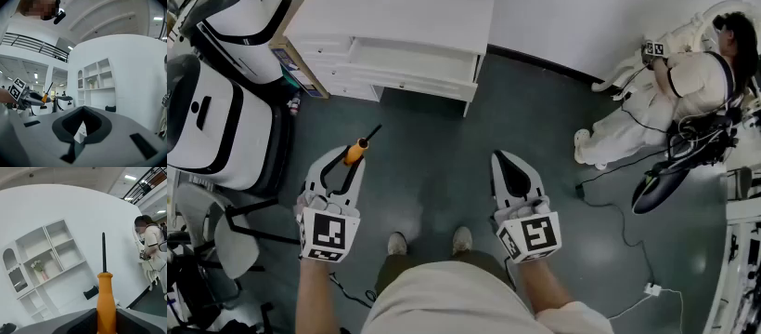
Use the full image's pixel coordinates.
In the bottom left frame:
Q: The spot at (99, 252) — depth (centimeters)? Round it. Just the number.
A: 137
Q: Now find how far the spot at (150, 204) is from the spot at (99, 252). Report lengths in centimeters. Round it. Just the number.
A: 450
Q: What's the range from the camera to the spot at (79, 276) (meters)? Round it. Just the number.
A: 1.20
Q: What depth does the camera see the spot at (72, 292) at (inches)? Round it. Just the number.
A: 44
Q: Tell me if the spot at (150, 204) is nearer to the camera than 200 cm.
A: no
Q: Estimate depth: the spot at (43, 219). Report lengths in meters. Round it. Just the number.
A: 1.34
